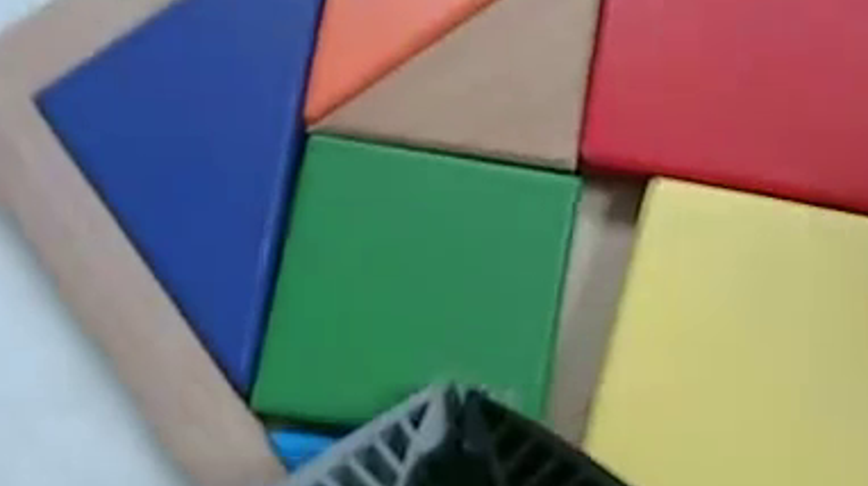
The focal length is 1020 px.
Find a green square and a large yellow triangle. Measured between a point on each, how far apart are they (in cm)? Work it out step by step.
Green square: pixel (414, 271), depth ≈ 13.3 cm
Large yellow triangle: pixel (837, 375), depth ≈ 12.8 cm
Difference across the image ≈ 5.5 cm
Depth difference = 13.3 - 12.8 = 0.5 cm
Total distance = √(difference across the image² + depth difference²) = √(5.5² + 0.5²) = 5.5 cm
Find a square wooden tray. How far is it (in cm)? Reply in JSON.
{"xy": [114, 271], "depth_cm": 13.5}
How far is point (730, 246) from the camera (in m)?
0.13
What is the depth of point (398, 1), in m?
0.14
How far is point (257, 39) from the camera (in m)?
0.14
